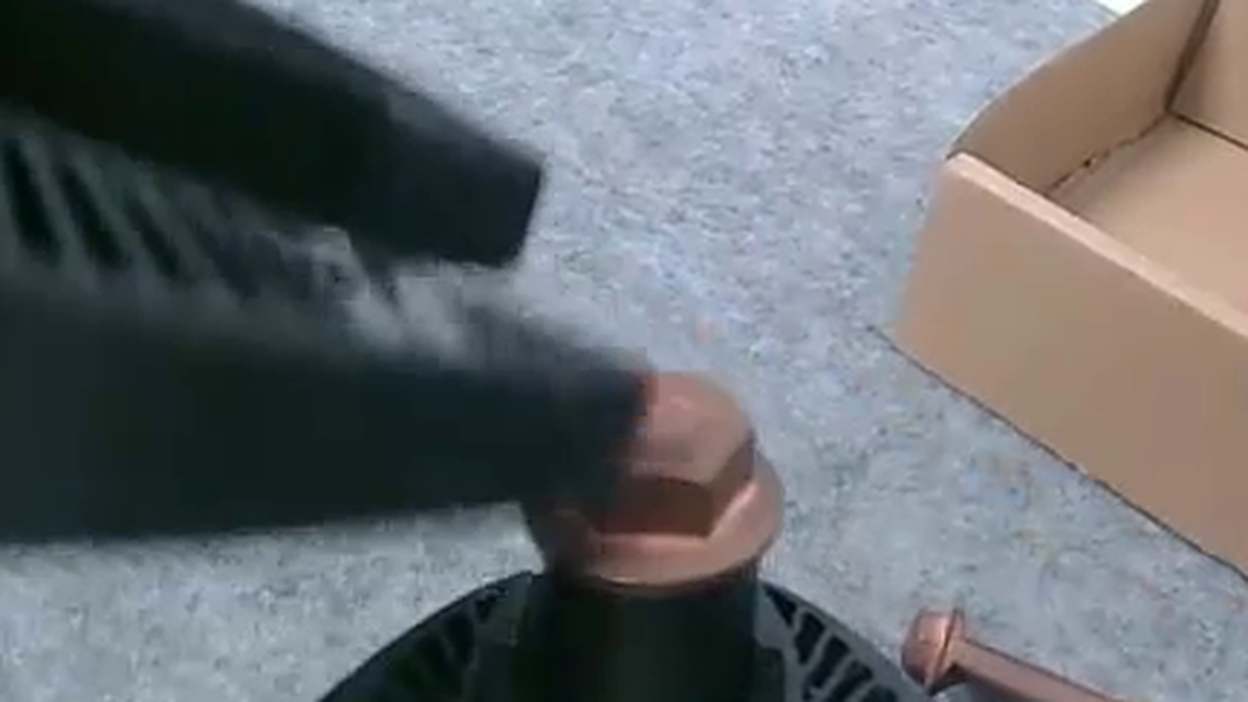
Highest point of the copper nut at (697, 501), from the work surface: 7in
